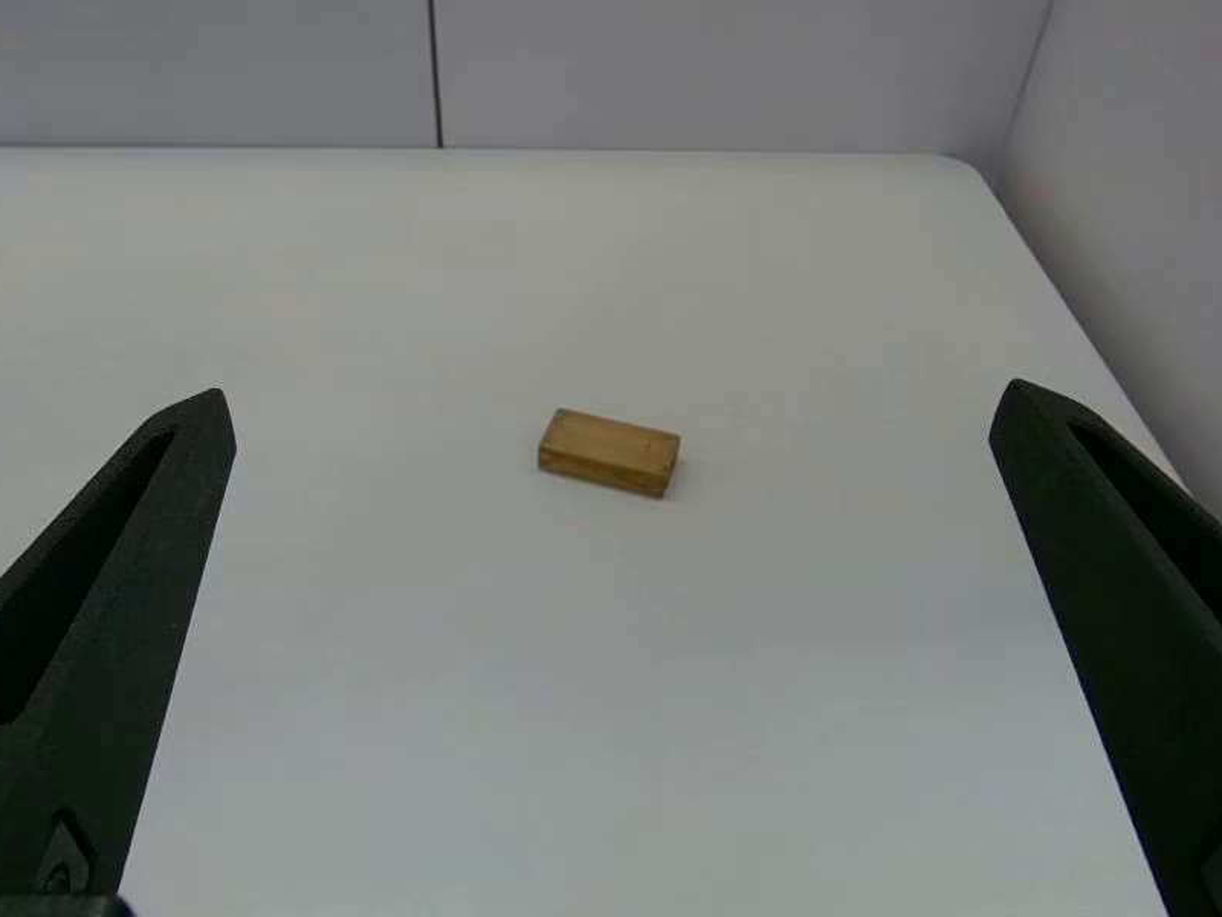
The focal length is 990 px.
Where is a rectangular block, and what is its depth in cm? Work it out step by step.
Location: (601, 450)
Edges: (544, 436), (674, 468)
Apparent size = sqrt((674 - 544)^2 + (468 - 436)^2) = 134 px
Physical size ≈ 5.8 cm
Distance = focal length * physical size / apparent size = 990 * 5.8 / 134 = 42.9 cm
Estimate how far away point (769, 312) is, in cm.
53.6
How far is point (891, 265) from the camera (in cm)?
57.1
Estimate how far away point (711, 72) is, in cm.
65.2
